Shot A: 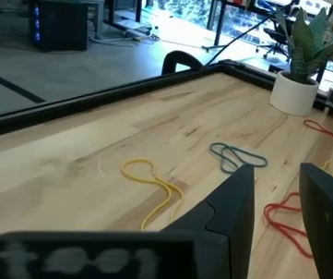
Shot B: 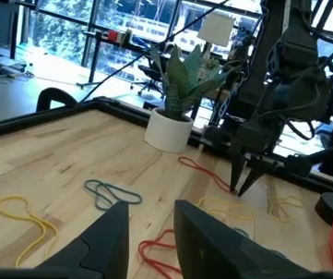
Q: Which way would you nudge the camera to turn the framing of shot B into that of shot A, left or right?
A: left
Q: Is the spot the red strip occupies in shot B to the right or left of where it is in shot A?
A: left
